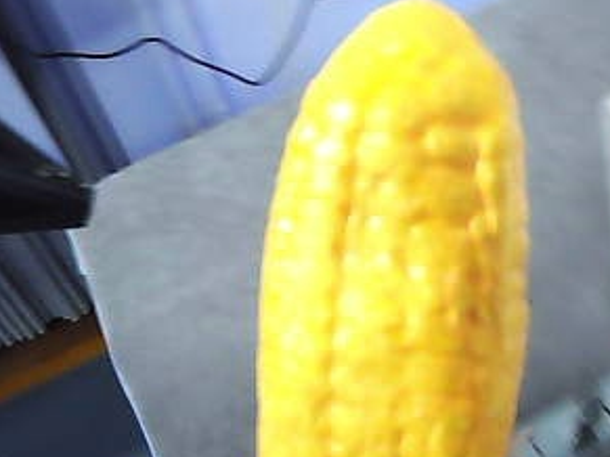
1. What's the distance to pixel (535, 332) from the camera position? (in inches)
Approx. 22.8 in
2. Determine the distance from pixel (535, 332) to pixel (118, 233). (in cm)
Approx. 35.9 cm
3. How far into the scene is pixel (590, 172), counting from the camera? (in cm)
Approx. 67.4 cm
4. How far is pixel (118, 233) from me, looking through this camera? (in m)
Approx. 0.777 m
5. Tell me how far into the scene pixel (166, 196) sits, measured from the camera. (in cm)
Approx. 80.1 cm
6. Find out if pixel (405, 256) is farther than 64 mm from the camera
Yes
